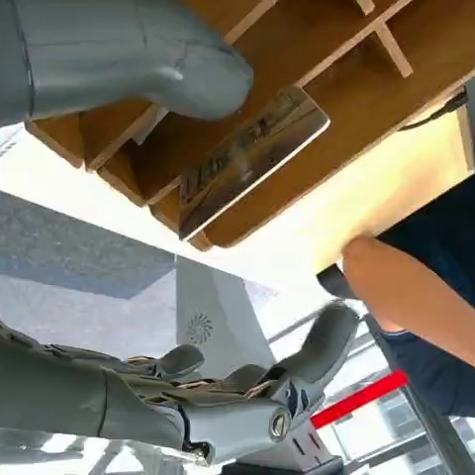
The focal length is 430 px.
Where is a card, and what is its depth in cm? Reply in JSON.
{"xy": [252, 154], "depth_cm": 13.0}
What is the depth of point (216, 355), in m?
1.321
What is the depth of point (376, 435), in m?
3.514
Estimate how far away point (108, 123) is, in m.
0.148
